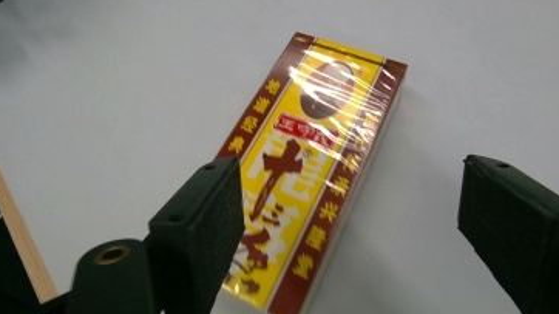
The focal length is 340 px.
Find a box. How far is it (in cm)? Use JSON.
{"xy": [314, 166], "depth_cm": 13.7}
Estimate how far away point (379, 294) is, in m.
0.138
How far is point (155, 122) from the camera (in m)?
0.185
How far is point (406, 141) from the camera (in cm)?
16.7
